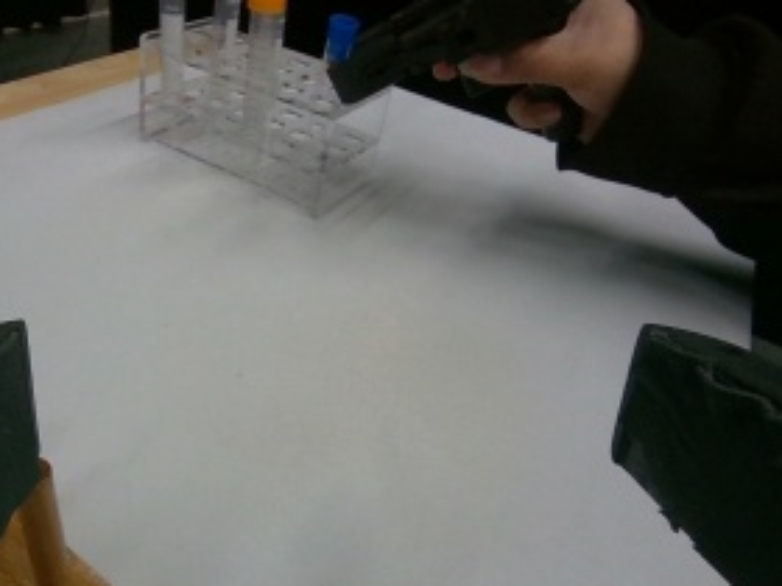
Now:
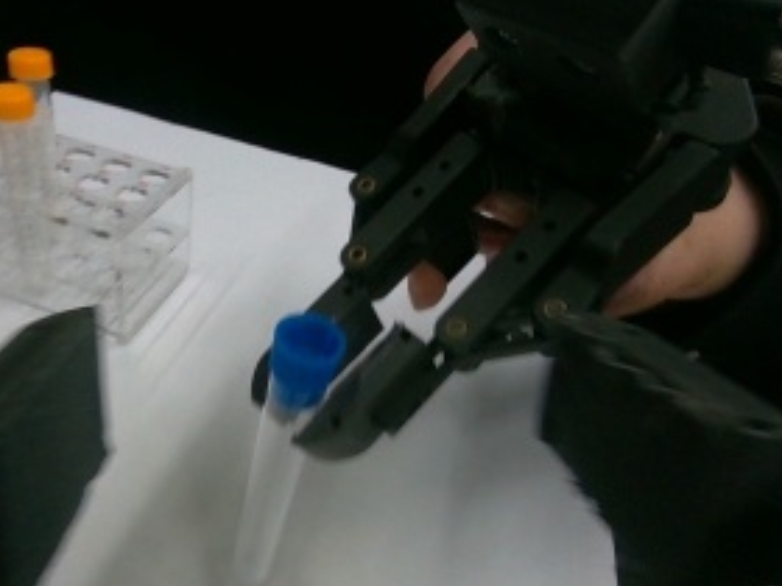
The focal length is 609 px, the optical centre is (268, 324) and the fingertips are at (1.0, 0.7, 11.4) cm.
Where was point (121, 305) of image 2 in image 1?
[320, 185]
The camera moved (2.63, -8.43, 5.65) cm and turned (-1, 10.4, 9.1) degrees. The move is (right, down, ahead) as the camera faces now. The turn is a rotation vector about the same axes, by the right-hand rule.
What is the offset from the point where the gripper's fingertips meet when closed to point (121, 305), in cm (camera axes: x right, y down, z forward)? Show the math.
Same point in image 1: (320, 185)
Lens distortion: small
Without the rotation = (320, 185) rotated by (1, -10.4, -9.1) degrees = (186, 175)
Shift in y = 175 - 305 = -130 px
Pixels from centre = 175 - 324 = -149 px
Depth = (focal length · move down - pixels from centre · move ahead) / shift = (609 · (-8.43) - (-149) · 5.65) / (-130) = (-5133.87 - (-841.85)) / (-130) = -4292.02 / (-130) = 33.0 cm
Right of the camera = (x - centre x) · depth / focal length = (121 - 268) · 33.0 / 609 = -8.0 cm
Down from the camera = (y - centre y) · depth / focal length = (305 - 324) · 33.0 / 609 = -1.0 cm
From the fingertips = (right, down, depth) - fingertips = (-8.0, -1.0, 33.0) - (1.0, 0.7, 11.4) = (-9.0, -1.7, 21.6) cm
Would closing now pinch that exact spot? no
